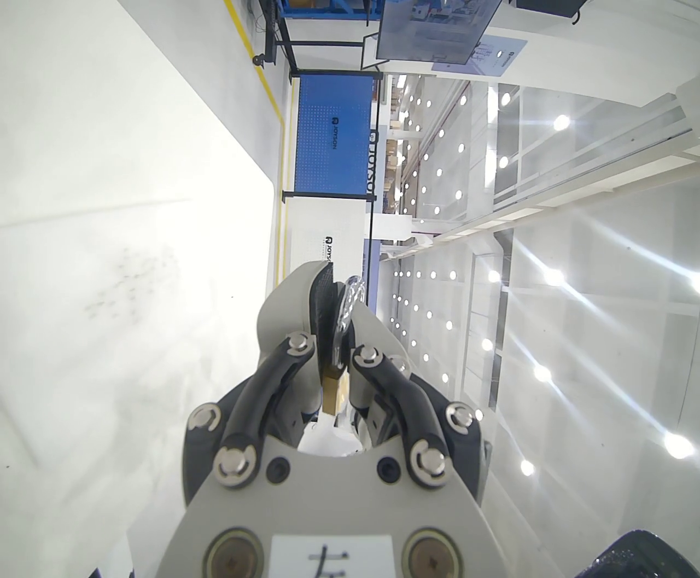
Point (517, 416) sits 643 centimetres from the camera.
Seen from the camera, point (328, 30) lies at a depth of 249 centimetres.
From where the picture was taken, point (530, 398) is about 614 centimetres away.
Measured from the camera, point (127, 122) is 26 centimetres away.
The scene depth at point (515, 52) is 256 centimetres.
Point (70, 83) appears at a camera distance of 19 centimetres.
